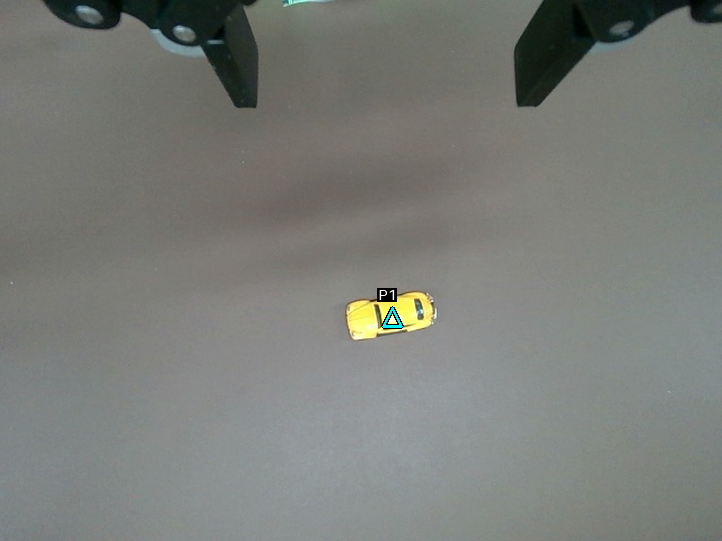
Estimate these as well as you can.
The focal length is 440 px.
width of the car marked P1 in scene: 0.043m
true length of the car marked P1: 0.108m
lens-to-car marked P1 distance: 0.519m
